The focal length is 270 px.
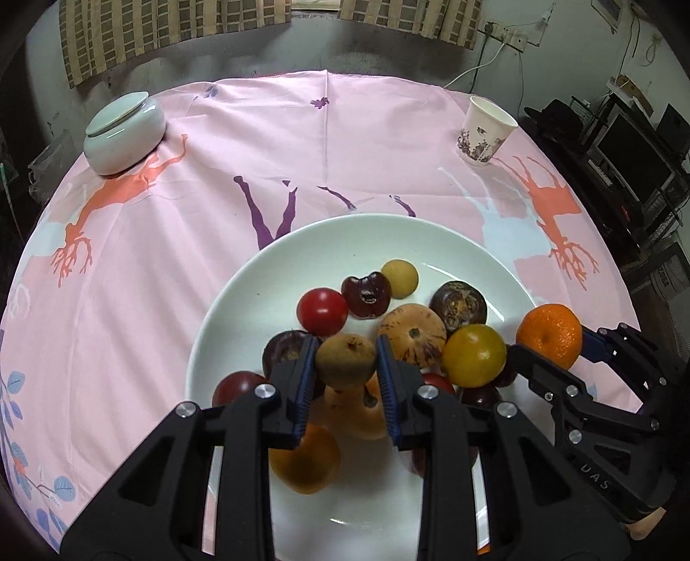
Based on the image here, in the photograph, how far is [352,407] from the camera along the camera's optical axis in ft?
0.411

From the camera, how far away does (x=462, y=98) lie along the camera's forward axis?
431 millimetres

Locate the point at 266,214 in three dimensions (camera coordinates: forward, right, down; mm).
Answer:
(224, -69, -53)

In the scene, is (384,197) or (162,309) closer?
(162,309)

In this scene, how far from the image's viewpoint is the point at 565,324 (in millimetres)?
122

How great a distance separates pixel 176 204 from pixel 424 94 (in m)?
0.461

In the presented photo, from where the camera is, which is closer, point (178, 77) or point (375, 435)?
point (375, 435)

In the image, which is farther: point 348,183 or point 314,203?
point 348,183

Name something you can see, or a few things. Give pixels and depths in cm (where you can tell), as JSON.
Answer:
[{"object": "white plate", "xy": [242, 302], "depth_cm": 15.6}, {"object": "brown-yellow round fruit", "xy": [345, 360], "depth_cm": 10.3}, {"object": "paper cup", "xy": [483, 132], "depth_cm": 26.5}, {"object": "orange", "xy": [550, 337], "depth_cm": 12.4}, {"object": "lidded pale green jar", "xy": [125, 130]}, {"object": "pink patterned tablecloth", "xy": [173, 259], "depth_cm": 19.1}]

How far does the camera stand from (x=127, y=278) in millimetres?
178

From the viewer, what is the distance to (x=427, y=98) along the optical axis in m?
0.401

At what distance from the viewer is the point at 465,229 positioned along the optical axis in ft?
0.808

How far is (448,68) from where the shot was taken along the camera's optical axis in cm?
74.2

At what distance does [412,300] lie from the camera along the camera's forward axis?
19.1 cm

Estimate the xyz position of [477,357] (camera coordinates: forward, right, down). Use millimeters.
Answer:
(131, 75, 47)

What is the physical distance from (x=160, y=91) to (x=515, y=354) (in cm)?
122.7

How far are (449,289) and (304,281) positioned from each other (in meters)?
0.102

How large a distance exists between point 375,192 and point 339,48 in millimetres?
824
